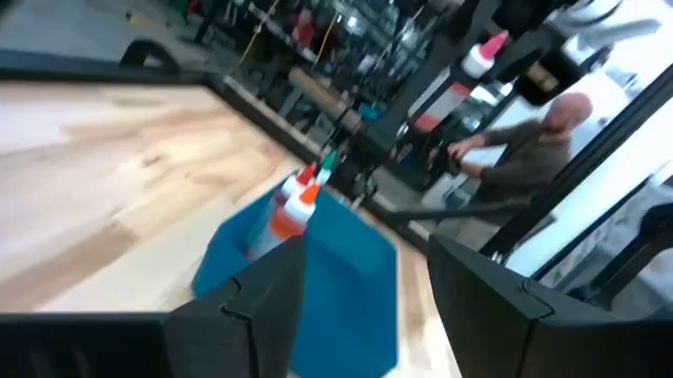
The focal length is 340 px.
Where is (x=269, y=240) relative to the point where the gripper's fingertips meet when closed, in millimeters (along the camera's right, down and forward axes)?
(-78, 29, 228)

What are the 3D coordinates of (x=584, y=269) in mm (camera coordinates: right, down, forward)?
(1002, 315, 1377)

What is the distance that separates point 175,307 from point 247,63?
15.325ft

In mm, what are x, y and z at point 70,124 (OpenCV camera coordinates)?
(-288, -73, 362)

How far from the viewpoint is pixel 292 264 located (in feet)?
0.281

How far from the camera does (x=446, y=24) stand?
0.367m

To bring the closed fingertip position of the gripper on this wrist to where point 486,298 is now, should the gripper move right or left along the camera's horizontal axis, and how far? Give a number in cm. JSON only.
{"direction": "right", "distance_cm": 2.1}

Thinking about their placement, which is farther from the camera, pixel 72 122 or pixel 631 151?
pixel 631 151

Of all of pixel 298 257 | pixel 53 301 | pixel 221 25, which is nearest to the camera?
pixel 298 257

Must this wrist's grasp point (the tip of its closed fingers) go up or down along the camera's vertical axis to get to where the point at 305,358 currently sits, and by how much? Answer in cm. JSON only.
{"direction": "down", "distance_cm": 11.8}

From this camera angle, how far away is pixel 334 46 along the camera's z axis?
12.183 ft

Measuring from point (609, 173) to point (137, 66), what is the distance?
10.784 feet

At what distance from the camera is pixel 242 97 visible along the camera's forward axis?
2.588ft

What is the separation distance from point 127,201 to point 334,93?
76.40 inches

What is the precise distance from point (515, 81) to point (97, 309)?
17.54 inches

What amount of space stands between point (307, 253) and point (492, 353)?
402 mm

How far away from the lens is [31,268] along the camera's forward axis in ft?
0.736

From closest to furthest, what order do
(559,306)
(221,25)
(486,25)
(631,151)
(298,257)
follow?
(559,306)
(298,257)
(486,25)
(631,151)
(221,25)

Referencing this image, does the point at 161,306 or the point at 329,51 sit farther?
the point at 329,51

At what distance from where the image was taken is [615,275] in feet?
2.554

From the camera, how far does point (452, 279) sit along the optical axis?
0.086m

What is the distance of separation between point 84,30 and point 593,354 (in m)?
3.433

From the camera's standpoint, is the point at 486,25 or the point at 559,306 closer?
the point at 559,306

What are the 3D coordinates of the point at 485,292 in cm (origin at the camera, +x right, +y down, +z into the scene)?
(3.1, 2.1, 7.1)

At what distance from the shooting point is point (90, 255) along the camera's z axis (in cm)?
25.8

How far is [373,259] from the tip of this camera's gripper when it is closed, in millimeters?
408

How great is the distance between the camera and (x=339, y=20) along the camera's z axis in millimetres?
3729
